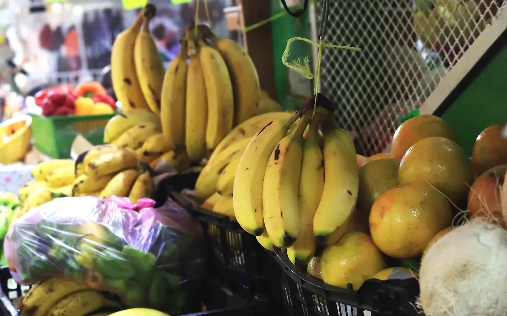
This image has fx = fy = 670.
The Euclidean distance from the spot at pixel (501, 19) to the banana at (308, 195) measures 38.4 centimetres.
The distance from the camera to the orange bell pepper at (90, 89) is 217.6 centimetres.
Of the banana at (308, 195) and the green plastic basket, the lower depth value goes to the banana.
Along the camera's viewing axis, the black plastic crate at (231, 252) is 100.8 centimetres out.
